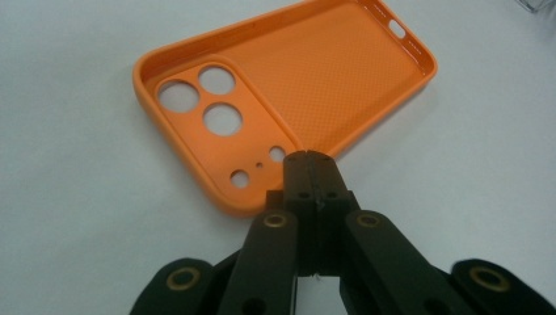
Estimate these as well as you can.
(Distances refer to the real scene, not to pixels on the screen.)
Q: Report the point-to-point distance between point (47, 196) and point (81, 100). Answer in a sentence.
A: Measured point to point, point (47, 196) and point (81, 100) are 39 mm apart.
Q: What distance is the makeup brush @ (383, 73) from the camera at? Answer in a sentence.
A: I don't see the makeup brush anywhere in the frame.
